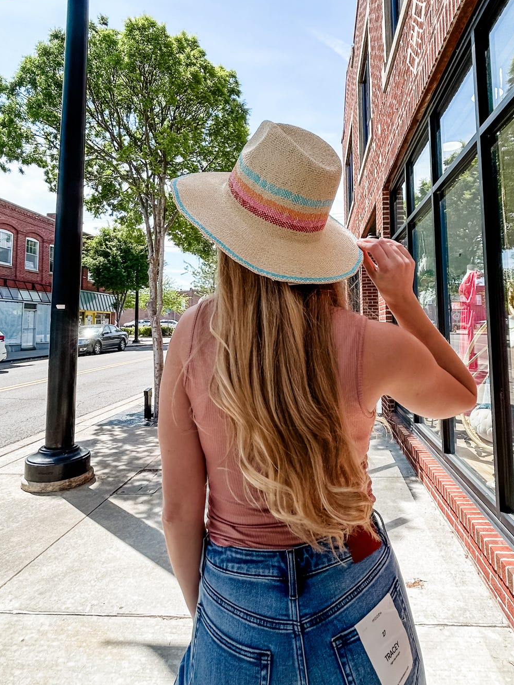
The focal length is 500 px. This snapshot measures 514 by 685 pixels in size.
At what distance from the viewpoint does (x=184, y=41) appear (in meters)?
9.17

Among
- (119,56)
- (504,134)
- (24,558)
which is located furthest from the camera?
(119,56)

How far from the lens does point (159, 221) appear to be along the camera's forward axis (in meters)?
9.69

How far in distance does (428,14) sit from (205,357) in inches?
160

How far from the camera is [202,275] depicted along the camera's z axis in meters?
36.4

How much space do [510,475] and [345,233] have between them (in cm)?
242

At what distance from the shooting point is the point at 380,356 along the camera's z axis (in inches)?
41.9

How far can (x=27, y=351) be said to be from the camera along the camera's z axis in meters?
26.8

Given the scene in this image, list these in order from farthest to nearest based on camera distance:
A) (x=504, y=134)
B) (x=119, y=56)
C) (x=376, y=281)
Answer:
1. (x=119, y=56)
2. (x=504, y=134)
3. (x=376, y=281)

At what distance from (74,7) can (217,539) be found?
6.03 metres

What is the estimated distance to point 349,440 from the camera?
1074mm

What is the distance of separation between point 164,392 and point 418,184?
492 centimetres

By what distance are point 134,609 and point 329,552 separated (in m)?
2.49

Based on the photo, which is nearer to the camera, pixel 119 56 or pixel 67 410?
pixel 67 410

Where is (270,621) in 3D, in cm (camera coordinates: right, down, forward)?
(3, 52, 102)

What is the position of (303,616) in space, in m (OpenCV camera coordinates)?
(0.09, 0.51, 1.01)

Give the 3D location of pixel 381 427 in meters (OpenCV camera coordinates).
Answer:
(1.85, 1.21, 7.49)

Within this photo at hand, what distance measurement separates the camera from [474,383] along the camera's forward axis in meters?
1.18

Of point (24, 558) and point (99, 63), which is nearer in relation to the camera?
point (24, 558)

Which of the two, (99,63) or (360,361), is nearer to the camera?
(360,361)

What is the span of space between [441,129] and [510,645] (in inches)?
151

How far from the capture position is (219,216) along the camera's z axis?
3.88ft

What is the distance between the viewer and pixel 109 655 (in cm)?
275
